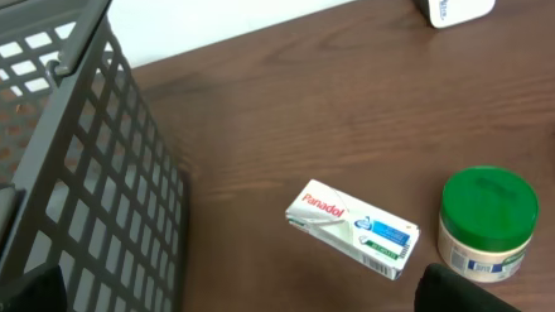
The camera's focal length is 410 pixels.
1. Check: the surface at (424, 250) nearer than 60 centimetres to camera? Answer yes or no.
yes
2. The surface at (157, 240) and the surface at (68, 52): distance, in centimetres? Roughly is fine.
roughly 19 centimetres
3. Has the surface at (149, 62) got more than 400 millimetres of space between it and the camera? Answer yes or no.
yes
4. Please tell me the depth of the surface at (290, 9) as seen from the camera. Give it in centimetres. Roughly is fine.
roughly 69 centimetres
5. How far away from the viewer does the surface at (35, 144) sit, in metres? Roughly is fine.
roughly 0.21 metres
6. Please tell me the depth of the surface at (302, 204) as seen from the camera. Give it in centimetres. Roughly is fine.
roughly 43 centimetres
